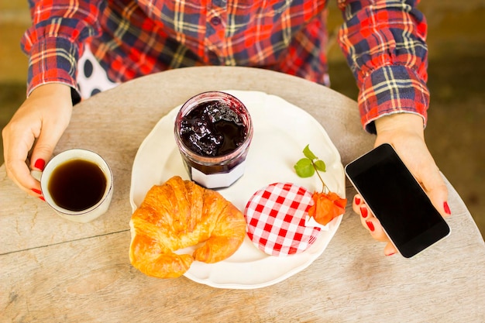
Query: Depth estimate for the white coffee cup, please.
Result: The white coffee cup sits about 718 millimetres away.
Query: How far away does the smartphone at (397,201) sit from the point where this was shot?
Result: Estimated at 692 millimetres.
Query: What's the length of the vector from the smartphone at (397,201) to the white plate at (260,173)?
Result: Somewhere around 163 millimetres.
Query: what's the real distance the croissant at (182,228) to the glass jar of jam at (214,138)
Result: 104 millimetres
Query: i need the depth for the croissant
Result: About 696 millimetres from the camera.
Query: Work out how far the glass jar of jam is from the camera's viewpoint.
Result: Roughly 687 millimetres.
